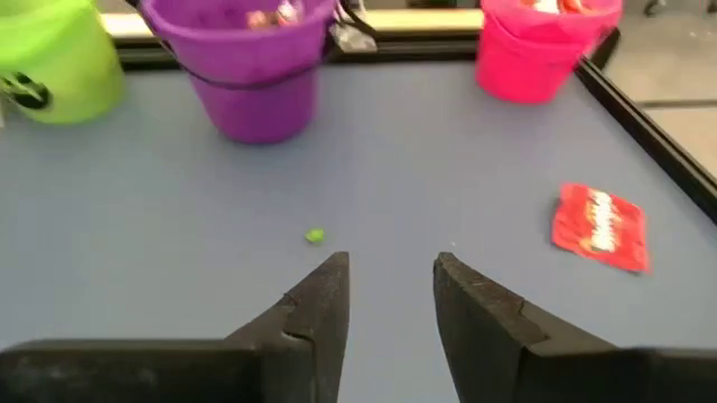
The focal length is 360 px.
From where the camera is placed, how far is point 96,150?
38.0 centimetres

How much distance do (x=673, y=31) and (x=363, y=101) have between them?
11.302 ft

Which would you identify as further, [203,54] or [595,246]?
[595,246]

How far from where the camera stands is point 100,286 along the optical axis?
27.8cm

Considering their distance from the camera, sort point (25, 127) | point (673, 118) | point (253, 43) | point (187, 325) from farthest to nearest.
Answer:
point (673, 118) → point (25, 127) → point (253, 43) → point (187, 325)

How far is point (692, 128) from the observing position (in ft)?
6.25

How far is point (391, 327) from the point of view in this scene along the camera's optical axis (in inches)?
10.41

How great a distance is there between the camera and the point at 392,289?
0.28 metres

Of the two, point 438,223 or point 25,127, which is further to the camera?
point 25,127

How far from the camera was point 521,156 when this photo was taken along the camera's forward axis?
15.52 inches

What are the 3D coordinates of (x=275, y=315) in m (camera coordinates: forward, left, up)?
(0.066, 0.016, -0.020)

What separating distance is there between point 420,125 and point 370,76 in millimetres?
122

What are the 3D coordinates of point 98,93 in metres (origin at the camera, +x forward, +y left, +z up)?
(0.403, 0.294, 0.123)

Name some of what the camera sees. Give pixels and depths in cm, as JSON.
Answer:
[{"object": "pink basket", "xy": [543, 46], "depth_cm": 39.2}]

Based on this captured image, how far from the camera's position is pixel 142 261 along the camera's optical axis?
0.29m

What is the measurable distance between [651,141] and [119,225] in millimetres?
550

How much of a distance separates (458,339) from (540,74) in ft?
1.42

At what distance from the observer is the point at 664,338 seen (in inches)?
10.40
